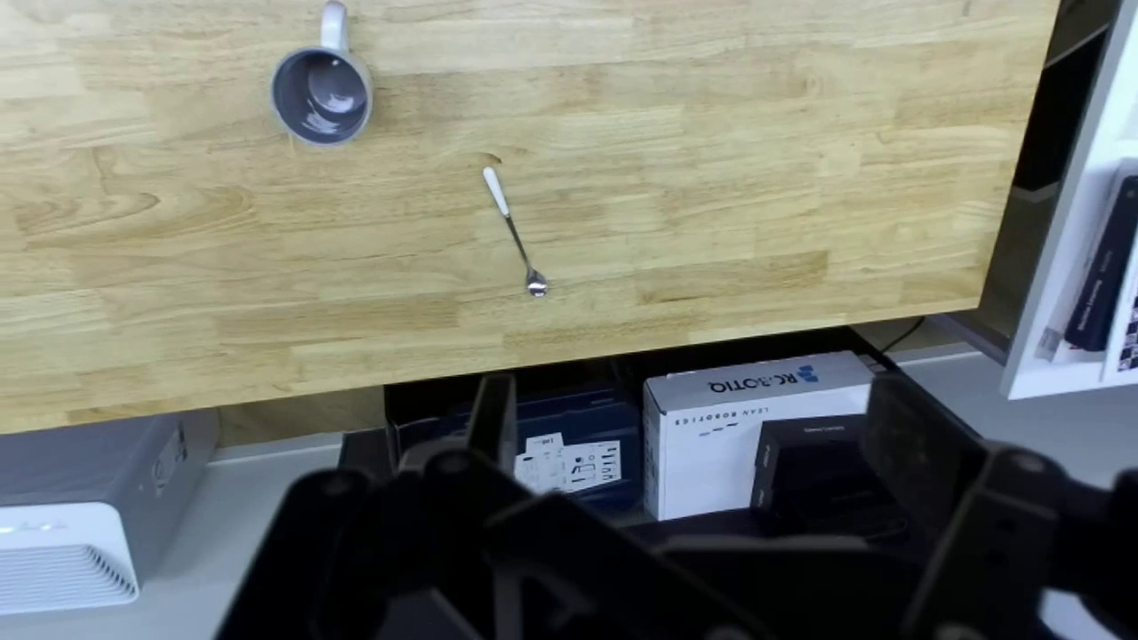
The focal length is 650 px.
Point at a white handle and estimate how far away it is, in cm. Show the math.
Location: (487, 172)
Endpoints: (486, 167), (507, 216)
Size in the image = sqrt((507 - 486)^2 + (216 - 167)^2) = 53 px
Actual size ≈ 6.1 cm
Distance from the camera = focal length * actual size / size in the image = 650 * 6.1 / 53 = 74.8 cm
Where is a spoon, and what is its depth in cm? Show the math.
Location: (535, 281)
Endpoints: (482, 169), (541, 296)
Size in the image = sqrt((541 - 482)^2 + (296 - 169)^2) = 140 px
Actual size ≈ 17.1 cm
Distance from the camera = focal length * actual size / size in the image = 650 * 17.1 / 140 = 79.4 cm
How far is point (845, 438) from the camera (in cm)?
114.7
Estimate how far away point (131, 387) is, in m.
0.791
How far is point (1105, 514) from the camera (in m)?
0.110
